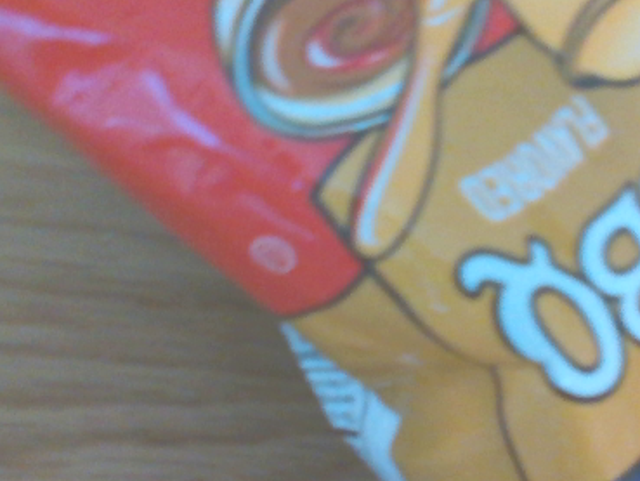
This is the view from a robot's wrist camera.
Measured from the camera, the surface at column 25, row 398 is 5.6 in away.
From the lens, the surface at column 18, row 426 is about 5.6 in away.
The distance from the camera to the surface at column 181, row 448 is 6.0 in.
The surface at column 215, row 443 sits 6.1 in from the camera.
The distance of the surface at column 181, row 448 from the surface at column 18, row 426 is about 0.9 in.
